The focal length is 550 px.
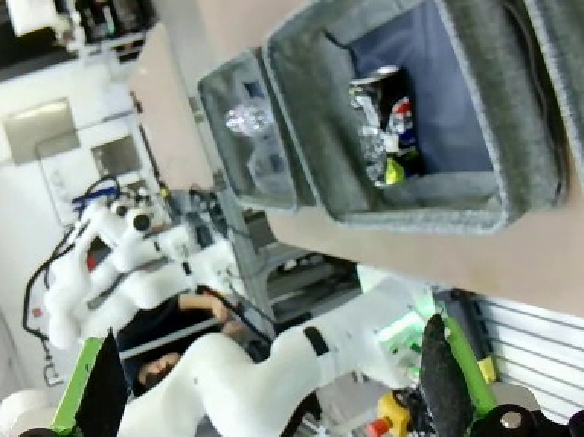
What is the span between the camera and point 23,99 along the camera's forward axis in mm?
5457

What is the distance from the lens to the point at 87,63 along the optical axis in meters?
5.653

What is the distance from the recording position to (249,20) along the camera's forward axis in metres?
0.820

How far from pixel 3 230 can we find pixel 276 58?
229.87 inches

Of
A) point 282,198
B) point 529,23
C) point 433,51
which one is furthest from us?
point 282,198

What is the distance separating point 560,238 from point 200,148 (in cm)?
154.8

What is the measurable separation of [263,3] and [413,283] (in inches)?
20.36

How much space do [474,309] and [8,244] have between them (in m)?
5.816

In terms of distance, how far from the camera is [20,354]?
5.609 meters

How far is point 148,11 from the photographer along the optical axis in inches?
187.85

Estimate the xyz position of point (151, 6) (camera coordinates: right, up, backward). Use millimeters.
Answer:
(-1251, 1924, -4708)

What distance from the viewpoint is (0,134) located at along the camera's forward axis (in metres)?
5.409

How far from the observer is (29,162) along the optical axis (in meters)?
5.557

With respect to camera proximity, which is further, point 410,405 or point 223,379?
point 410,405

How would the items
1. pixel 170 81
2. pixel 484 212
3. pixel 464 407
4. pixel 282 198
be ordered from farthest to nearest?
pixel 170 81
pixel 282 198
pixel 484 212
pixel 464 407

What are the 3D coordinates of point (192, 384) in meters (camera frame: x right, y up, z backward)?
(-0.156, -0.270, -0.869)

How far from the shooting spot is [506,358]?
75.6 centimetres

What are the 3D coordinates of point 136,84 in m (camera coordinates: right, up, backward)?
(-0.702, 0.610, -2.421)

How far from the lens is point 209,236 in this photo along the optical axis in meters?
2.154

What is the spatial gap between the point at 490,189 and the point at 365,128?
6.49 inches

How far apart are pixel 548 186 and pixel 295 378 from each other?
584 mm

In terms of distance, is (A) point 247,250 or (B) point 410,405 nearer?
(B) point 410,405

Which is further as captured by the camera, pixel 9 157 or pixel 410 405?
pixel 9 157
